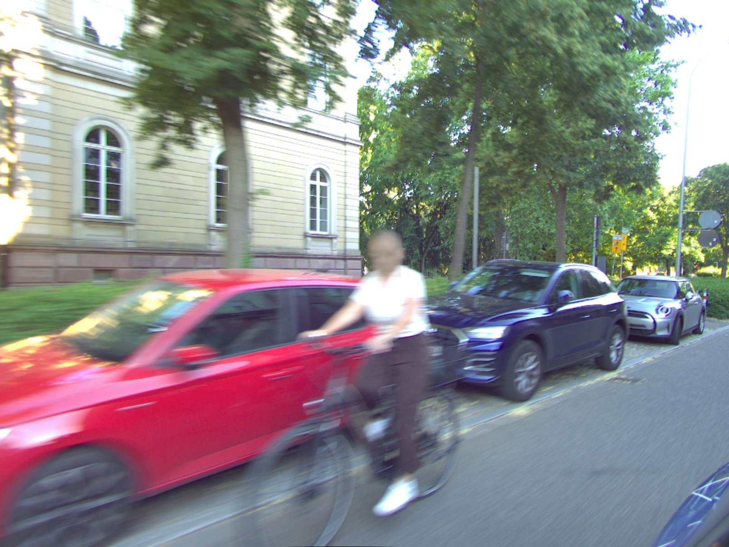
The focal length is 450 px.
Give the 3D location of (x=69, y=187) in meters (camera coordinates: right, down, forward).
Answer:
(-10.48, -2.95, 15.55)

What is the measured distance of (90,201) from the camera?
18326 mm

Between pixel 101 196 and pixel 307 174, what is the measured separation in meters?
9.56

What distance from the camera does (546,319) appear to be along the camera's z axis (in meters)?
5.69

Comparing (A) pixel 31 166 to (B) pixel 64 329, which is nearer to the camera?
(B) pixel 64 329

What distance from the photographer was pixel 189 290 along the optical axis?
3.21m

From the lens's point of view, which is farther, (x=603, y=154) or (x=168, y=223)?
(x=168, y=223)

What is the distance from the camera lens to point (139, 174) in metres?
17.2

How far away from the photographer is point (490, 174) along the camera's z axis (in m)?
17.7

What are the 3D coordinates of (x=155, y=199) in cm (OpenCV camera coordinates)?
(-835, -285, 1764)

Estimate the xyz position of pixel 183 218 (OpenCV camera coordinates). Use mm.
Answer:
(-7522, -2209, 18398)

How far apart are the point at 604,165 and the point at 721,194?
17860 mm

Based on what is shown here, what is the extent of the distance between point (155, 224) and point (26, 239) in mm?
4317

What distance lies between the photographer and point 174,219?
18135mm

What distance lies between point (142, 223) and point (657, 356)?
16889 millimetres

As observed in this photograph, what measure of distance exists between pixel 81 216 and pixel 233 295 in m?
15.6

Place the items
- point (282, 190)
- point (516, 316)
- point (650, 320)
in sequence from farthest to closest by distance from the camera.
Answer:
point (282, 190) → point (650, 320) → point (516, 316)

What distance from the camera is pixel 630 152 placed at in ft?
47.5

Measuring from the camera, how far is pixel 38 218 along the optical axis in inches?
584

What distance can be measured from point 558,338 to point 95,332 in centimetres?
527

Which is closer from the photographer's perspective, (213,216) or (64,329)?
(64,329)

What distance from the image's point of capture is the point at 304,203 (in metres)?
22.7

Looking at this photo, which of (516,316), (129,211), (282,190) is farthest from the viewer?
(282,190)
